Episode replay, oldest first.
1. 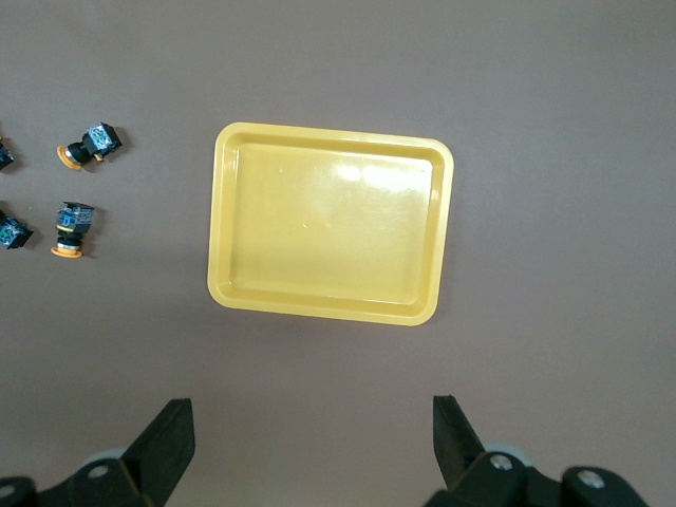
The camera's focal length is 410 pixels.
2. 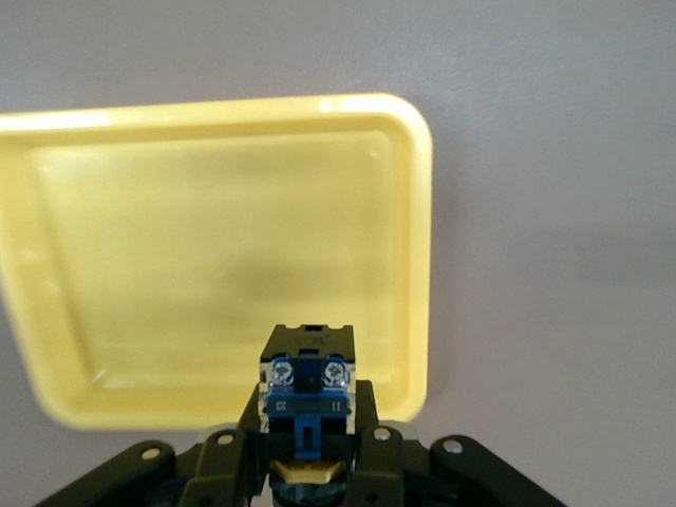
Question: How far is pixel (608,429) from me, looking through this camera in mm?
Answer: 362 mm

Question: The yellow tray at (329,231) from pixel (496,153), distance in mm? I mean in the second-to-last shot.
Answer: 265 mm

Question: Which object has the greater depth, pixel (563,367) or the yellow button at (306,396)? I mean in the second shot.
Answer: Pixel (563,367)

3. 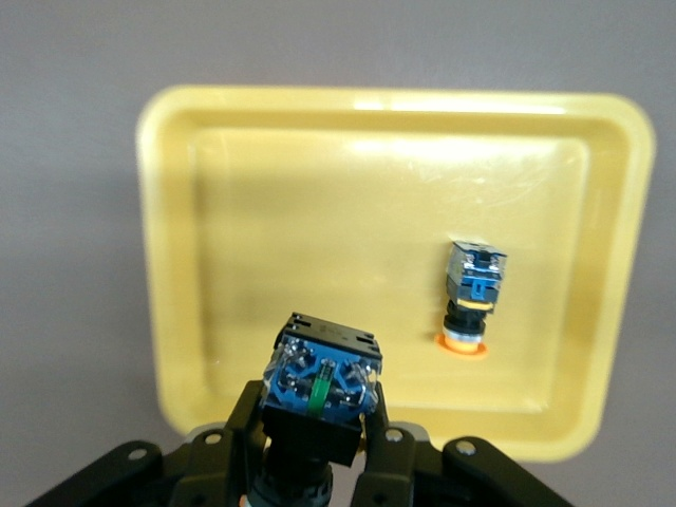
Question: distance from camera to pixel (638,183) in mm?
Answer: 260 mm

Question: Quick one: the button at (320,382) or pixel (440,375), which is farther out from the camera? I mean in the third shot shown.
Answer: Pixel (440,375)

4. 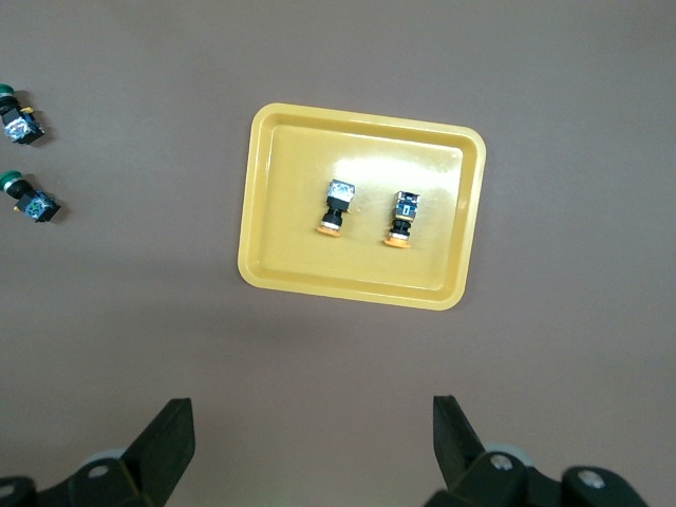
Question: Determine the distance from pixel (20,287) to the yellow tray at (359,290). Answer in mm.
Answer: 530 mm

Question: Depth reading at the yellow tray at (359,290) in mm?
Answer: 602 mm

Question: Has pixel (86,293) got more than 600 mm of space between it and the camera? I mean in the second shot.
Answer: No

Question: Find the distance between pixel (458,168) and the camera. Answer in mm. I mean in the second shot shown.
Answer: 299 mm

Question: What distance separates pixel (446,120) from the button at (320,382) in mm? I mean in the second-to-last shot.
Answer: 209 mm

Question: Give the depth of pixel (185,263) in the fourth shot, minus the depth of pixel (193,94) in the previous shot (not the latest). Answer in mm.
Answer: 364 mm

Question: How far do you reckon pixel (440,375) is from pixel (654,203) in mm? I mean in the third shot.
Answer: 198 mm

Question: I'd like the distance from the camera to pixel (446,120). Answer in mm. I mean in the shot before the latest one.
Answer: 270 mm

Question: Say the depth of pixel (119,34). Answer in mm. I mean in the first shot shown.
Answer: 584 mm

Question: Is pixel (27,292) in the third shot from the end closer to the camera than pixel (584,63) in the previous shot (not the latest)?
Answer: No

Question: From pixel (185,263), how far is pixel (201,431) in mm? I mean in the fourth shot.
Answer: 271 mm

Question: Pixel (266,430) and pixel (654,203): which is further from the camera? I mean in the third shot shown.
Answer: Pixel (654,203)

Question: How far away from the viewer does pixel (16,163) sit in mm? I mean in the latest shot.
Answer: 614 mm

